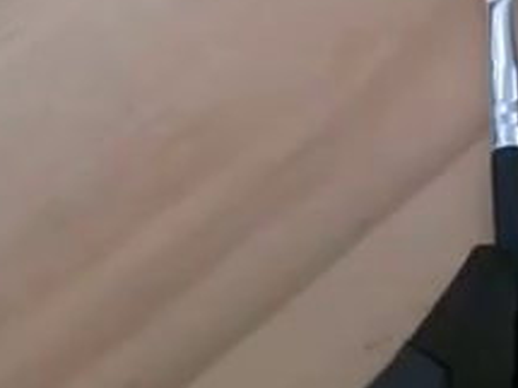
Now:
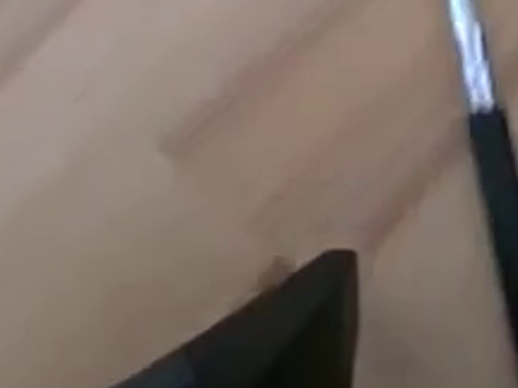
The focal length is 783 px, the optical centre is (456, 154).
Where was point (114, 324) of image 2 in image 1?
out of view
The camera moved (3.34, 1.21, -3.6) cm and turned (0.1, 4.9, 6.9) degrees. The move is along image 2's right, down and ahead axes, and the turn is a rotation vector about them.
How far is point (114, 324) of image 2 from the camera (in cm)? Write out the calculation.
Same point in image 1: out of view, so can't triangulate
Estimated depth: about 12.2 cm
